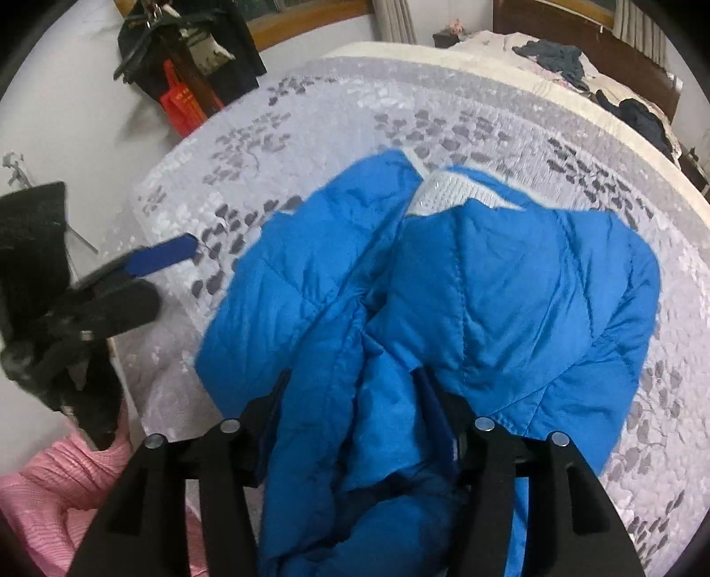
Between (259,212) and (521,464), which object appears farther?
(259,212)

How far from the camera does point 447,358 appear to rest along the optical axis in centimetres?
12.2

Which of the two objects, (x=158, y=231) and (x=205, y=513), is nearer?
(x=205, y=513)

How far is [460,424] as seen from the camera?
0.080 metres

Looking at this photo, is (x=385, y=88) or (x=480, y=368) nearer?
(x=480, y=368)

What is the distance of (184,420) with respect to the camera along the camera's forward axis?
179mm

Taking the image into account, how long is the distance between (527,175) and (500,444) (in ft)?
0.873

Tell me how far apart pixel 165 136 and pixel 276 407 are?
129.1 centimetres

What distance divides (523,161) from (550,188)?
0.145 ft

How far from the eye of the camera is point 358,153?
269mm

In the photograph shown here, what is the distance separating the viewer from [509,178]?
0.220 metres

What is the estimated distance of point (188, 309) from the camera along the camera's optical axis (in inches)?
8.97

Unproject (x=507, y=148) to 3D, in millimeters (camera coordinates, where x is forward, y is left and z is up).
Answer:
(235, -172, 173)

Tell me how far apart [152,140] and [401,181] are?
1198 mm

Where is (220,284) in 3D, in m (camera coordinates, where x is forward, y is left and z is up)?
(0.235, 0.126, 0.018)

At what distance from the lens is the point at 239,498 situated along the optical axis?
1.98 inches

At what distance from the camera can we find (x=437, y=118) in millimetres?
275

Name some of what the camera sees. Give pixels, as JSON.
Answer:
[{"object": "pink sleeve", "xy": [58, 488]}]
